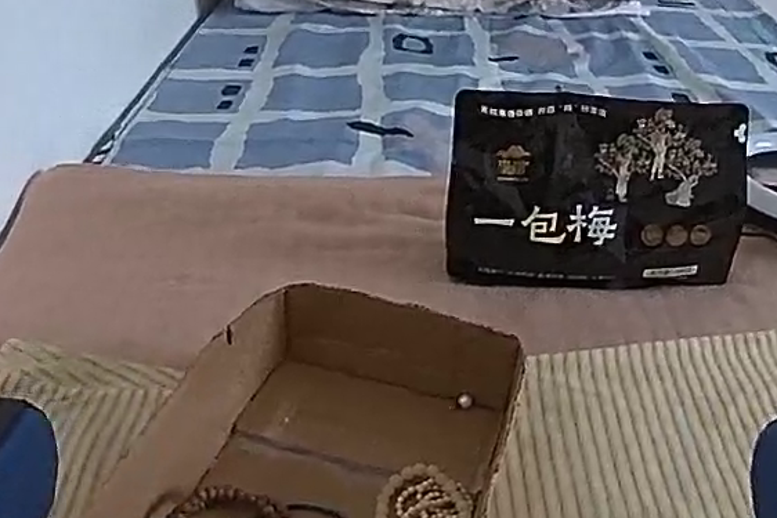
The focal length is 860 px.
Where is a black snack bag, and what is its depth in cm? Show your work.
Location: (566, 188)
Opposite edges: (593, 285), (600, 97)
Size in the image = √((600 - 593)² + (285 - 97)²) = 188 px
True size ≈ 14.6 cm
Depth = focal length · true size / size in the image = 860 · 14.6 / 188 = 66.8 cm
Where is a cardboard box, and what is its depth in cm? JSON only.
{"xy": [320, 394], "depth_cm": 53.0}
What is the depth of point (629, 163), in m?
0.638
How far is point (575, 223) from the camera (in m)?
0.645
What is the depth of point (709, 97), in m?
1.072
